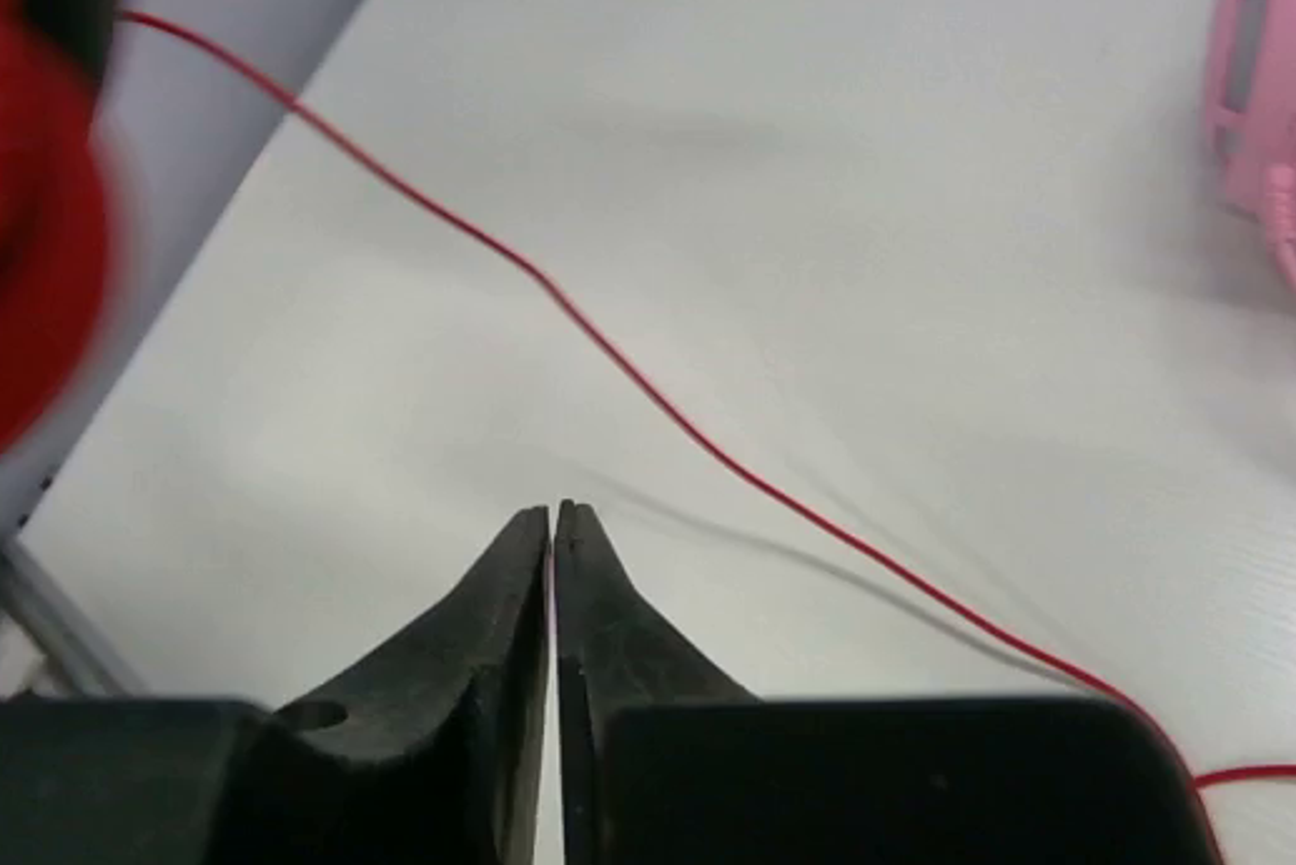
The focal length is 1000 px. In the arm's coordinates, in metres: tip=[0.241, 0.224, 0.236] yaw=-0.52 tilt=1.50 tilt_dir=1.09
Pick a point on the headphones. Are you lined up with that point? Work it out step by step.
Headphones: pixel (1294, 86)
Spot straight below the gripper: (950, 808)
Error right in the image ≈ 0.147 m
Error up in the image ≈ 0.144 m
Image right, in the arm's axes = (cos(yaw), sin(yaw)) = (cos(-0.52), sin(-0.52)) = (0.868, -0.497)
Image up, in the arm's axes = (-sin(yaw), cos(yaw)) = (0.497, 0.868)
Move = error right * image right + error up * image up = 0.147 * (0.868, -0.497) + 0.144 * (0.497, 0.868) = (0.199, 0.052) m
New position = tip + move = (0.241, 0.224) + (0.199, 0.052) = (0.440, 0.276) m
Length of the move = sqrt(0.199^2 + 0.052^2) = 0.206 m
Lined up (within 0.02 m)? 0.206 >= 0.02, so no
